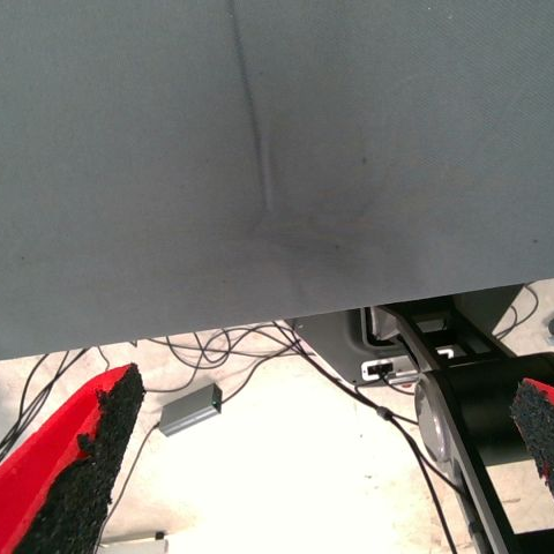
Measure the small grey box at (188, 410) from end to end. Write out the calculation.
Actual size ≈ 21.5 cm
Opposite edges: (161, 423), (221, 396)
Size in pixels = sqrt((221 - 161)^2 + (423 - 396)^2) = 66 px
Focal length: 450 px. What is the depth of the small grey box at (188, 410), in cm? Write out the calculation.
Depth = focal length * actual size / size in pixels = 450 * 21.5 / 66 = 146.6 cm
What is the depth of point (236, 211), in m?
0.22
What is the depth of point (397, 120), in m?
0.20
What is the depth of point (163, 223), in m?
0.22
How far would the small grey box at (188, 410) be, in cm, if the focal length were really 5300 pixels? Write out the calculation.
Depth = focal length * actual size / size in pixels = 5300 * 21.5 / 66 = 1726.5 cm
